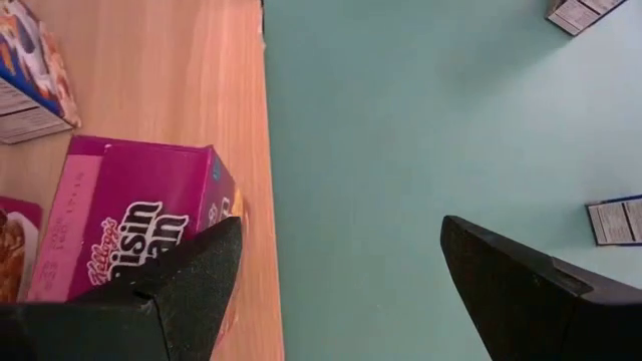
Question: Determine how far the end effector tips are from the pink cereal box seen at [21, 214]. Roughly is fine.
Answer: ~19 centimetres

